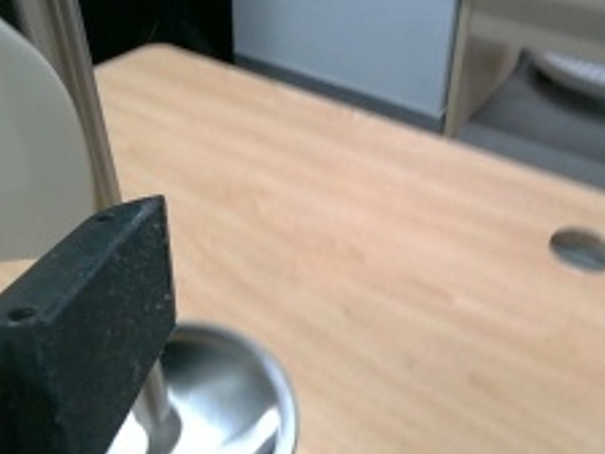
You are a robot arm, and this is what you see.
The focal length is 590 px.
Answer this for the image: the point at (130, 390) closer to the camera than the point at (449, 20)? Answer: Yes
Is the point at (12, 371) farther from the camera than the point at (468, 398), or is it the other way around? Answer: point at (468, 398)
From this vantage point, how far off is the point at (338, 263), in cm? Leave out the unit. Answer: 42.7
